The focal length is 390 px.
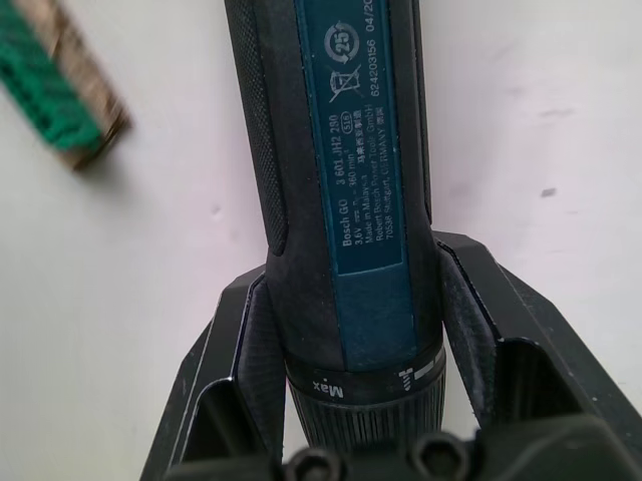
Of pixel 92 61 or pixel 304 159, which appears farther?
pixel 92 61

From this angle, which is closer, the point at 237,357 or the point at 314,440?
the point at 237,357

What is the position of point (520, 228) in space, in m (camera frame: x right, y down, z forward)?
(0.059, -0.003, 0.114)

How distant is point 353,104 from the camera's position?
0.215 feet

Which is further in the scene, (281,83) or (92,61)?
(92,61)

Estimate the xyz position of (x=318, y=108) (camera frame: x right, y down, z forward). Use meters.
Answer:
(0.000, -0.022, 0.065)

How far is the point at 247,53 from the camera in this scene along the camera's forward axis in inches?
2.64

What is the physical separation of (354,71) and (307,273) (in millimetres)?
37

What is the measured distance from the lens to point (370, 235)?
0.235 feet

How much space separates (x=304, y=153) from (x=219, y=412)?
0.147 ft

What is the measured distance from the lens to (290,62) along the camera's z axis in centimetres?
6.4

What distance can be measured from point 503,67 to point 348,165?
5.9 centimetres

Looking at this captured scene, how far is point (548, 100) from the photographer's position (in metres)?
0.100

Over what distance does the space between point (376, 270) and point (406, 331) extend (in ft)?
0.049

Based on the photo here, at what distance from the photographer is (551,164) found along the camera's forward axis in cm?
10.7

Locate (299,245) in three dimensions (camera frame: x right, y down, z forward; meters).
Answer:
(-0.004, 0.001, 0.074)

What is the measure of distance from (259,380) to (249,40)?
6.0 centimetres

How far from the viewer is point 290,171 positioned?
0.228ft

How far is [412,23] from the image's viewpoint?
6.7 centimetres

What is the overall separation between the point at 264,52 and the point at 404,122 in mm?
27

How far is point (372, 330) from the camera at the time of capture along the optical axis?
7.7 cm
